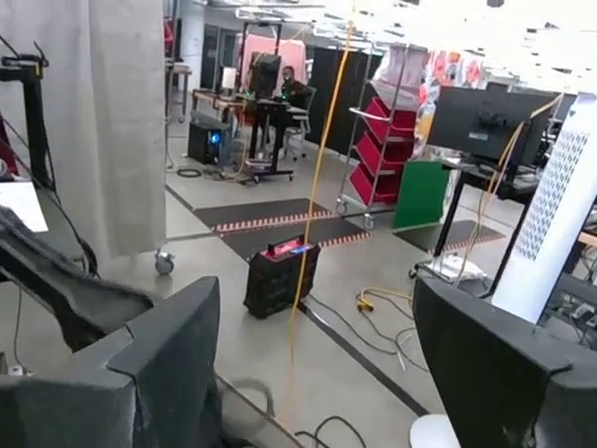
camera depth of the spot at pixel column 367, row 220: 13.0 feet
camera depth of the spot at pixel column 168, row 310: 0.3 feet
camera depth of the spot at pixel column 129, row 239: 7.6 feet
